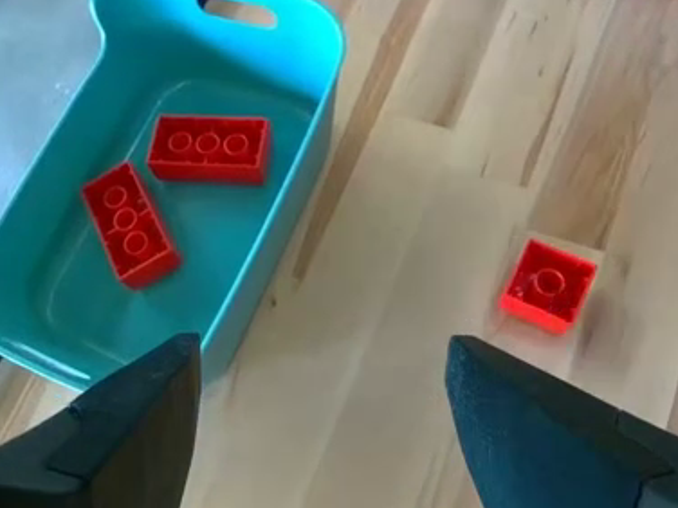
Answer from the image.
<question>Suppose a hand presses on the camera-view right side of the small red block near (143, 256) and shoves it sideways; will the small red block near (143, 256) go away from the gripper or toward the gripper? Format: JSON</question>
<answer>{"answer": "away from the gripper"}</answer>
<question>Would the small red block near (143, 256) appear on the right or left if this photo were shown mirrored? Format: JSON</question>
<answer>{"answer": "right"}</answer>
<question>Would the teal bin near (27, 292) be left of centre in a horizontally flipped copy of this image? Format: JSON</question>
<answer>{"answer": "no"}</answer>
